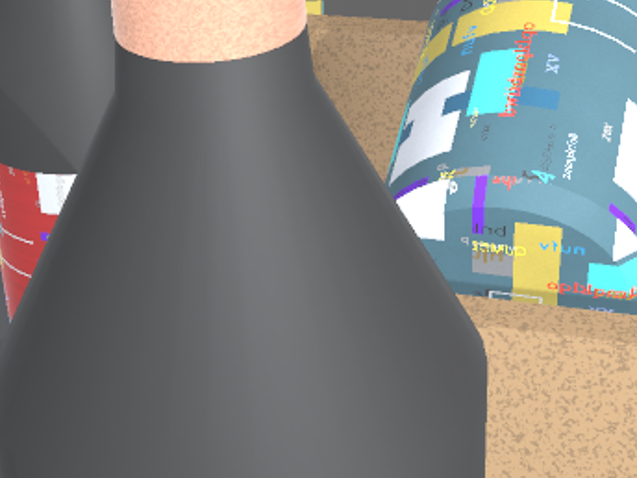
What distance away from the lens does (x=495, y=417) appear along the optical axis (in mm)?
424

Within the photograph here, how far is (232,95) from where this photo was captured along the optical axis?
9.62 inches

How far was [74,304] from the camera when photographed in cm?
25.6

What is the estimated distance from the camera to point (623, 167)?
45.0 cm

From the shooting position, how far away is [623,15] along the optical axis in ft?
1.577

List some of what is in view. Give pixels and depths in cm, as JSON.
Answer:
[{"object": "bottle", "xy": [245, 471], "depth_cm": 24.6}, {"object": "jar", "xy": [547, 121], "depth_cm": 44.9}]

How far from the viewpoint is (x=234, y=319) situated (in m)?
0.246
